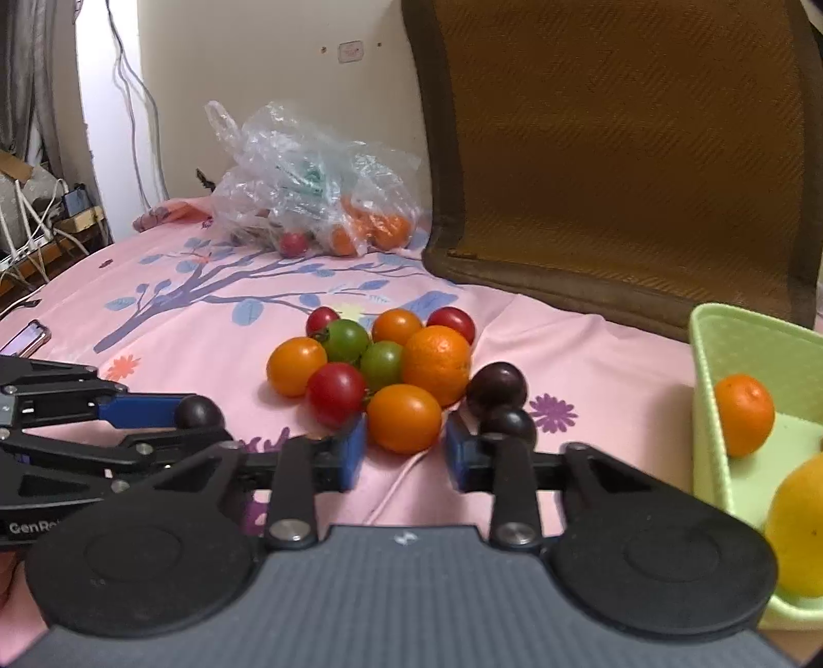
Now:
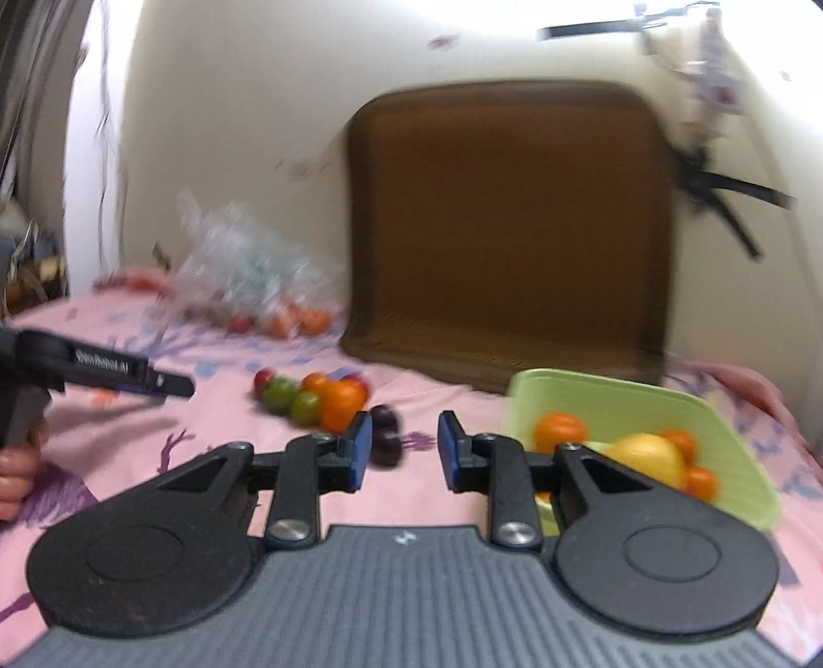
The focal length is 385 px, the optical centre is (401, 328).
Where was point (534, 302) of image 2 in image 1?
[672, 205]
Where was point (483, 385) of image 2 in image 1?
[615, 313]
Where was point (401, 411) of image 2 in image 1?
[519, 361]
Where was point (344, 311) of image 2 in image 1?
[424, 216]
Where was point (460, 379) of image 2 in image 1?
[585, 306]
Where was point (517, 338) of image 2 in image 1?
[650, 250]
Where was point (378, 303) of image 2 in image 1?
[468, 204]
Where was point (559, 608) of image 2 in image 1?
on the gripper
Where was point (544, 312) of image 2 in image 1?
[684, 218]
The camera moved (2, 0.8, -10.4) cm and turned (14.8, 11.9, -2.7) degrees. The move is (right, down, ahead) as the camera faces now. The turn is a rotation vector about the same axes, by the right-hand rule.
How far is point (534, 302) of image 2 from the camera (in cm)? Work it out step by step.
Same point in image 1: (672, 205)
Lens distortion: too large to triangulate
Depth ≈ 40.8 cm
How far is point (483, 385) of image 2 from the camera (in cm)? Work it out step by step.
Same point in image 1: (615, 313)
Lens distortion: too large to triangulate
Depth ≈ 38.2 cm
